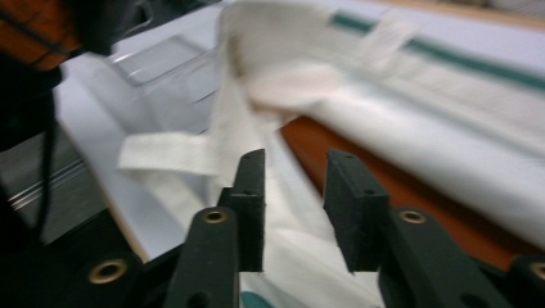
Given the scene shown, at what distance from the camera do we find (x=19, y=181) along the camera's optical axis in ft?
3.948

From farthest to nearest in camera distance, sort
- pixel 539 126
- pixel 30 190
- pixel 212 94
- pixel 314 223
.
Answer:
pixel 30 190 > pixel 212 94 > pixel 539 126 > pixel 314 223

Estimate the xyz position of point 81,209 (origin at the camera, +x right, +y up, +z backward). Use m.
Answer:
(-0.725, -0.214, -1.056)

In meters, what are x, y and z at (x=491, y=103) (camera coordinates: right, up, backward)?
(0.209, 0.048, -0.264)

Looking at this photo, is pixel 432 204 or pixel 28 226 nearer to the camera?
pixel 432 204

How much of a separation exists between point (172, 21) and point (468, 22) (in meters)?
0.484

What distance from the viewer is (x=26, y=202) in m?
1.113

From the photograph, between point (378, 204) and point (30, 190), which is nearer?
point (378, 204)

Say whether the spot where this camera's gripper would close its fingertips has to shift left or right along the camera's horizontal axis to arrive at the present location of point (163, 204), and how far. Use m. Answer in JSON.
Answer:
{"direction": "left", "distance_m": 0.096}

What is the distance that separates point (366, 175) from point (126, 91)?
0.364 metres

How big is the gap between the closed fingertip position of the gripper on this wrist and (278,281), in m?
0.089

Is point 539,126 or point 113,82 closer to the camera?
point 539,126

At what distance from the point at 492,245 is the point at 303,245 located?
0.379 ft

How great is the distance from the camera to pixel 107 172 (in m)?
0.262

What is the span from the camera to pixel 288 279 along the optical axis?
167mm

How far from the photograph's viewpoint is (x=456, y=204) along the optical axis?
0.627 ft

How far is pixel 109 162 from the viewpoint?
272 mm

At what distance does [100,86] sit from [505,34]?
53.3 centimetres

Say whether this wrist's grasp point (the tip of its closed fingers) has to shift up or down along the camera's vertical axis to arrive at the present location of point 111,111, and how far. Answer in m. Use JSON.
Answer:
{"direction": "up", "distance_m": 0.058}

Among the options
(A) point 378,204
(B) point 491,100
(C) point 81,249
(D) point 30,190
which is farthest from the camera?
(D) point 30,190

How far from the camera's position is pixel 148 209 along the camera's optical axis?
0.228 meters

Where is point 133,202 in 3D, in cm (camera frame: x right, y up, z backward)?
(-11.7, -4.1, -23.5)

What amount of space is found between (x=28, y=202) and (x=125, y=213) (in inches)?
48.72

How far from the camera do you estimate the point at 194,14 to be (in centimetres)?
53.9

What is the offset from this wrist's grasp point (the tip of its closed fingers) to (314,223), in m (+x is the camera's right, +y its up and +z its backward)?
(0.020, -0.041, -0.076)

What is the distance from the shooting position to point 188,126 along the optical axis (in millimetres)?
293

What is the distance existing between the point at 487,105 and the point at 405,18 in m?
0.220
